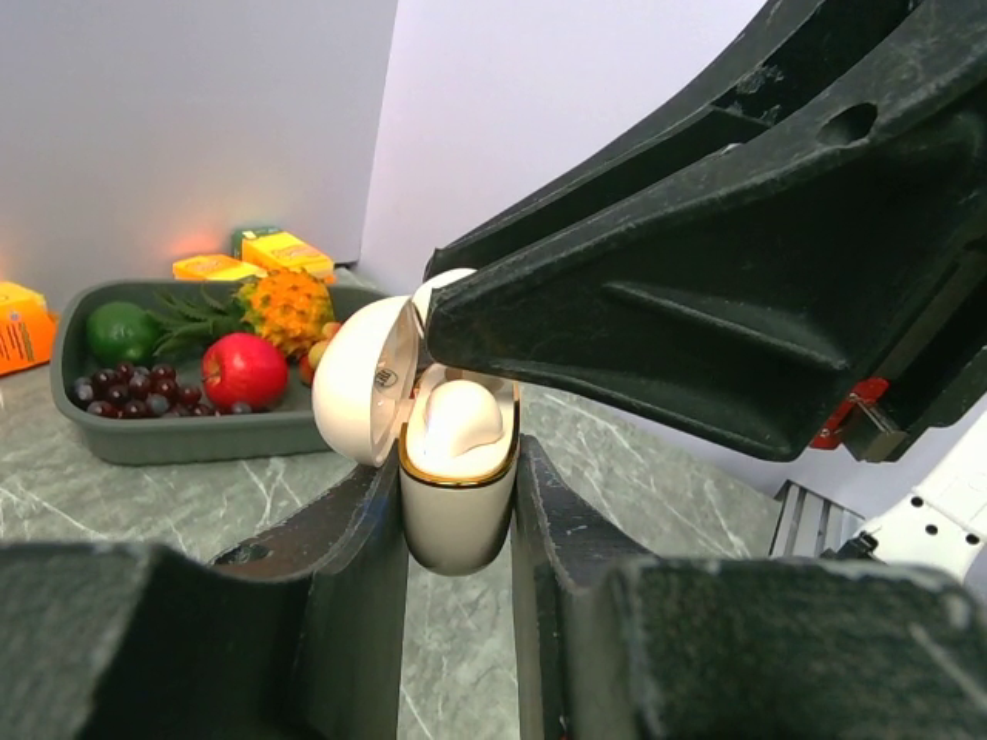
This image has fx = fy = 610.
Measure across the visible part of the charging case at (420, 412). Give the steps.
Real size ≈ 5.6 cm
Endpoints: (375, 302), (483, 566)
Size in the image = √((483 − 375)² + (566 − 302)²) = 285 px
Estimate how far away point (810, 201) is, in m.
0.10
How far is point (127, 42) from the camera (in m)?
0.58
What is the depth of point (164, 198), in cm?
69.7
